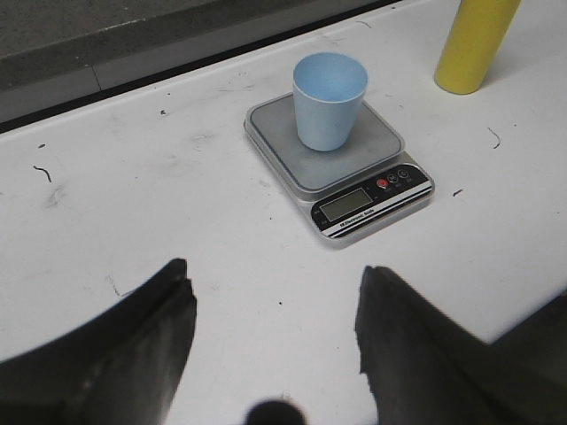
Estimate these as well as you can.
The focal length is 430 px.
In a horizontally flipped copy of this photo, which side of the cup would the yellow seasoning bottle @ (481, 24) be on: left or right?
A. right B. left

B. left

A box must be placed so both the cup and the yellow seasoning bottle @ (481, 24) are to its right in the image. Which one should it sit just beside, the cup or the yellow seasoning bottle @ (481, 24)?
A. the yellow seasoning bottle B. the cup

B. the cup

